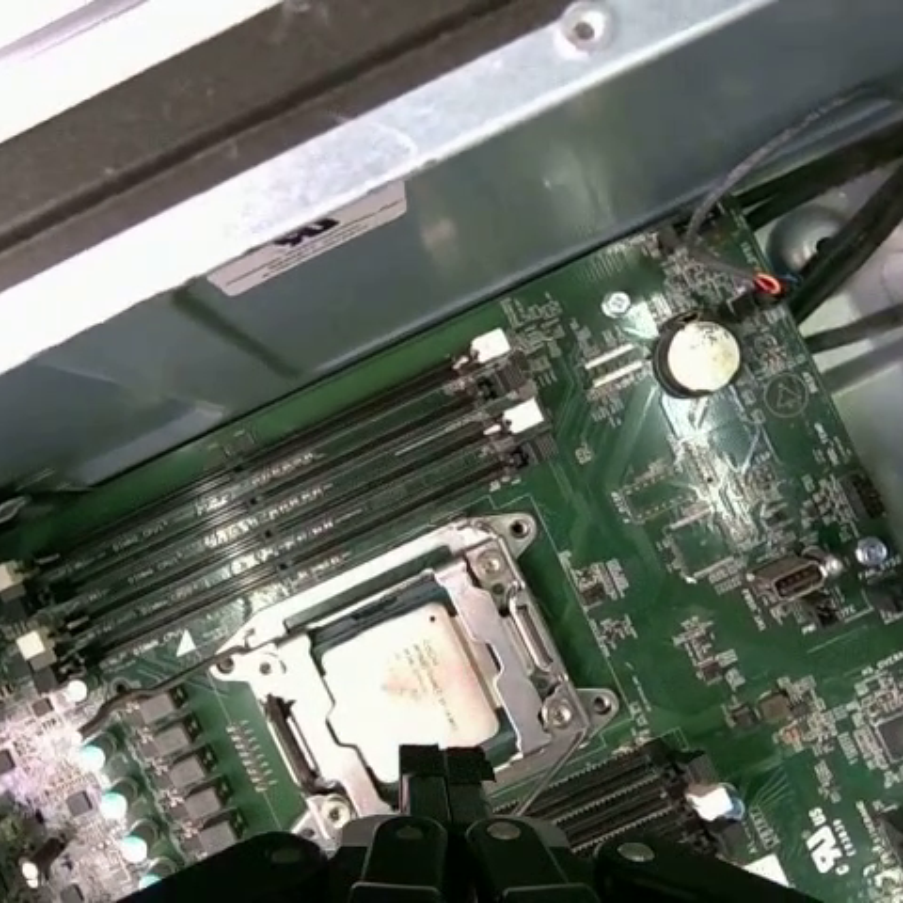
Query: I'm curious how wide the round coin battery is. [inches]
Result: 0.9
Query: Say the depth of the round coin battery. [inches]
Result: 8.1
